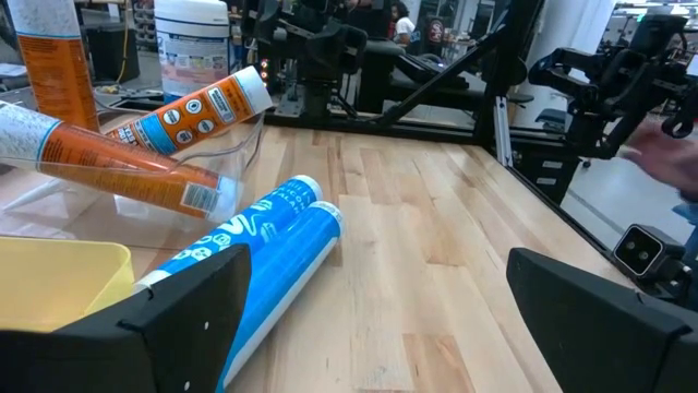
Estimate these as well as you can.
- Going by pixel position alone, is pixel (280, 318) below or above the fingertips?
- below
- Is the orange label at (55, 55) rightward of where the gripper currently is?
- no
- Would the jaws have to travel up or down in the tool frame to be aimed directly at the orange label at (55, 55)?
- up
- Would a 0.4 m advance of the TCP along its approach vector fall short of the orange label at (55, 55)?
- no
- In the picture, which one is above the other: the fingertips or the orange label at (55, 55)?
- the orange label at (55, 55)
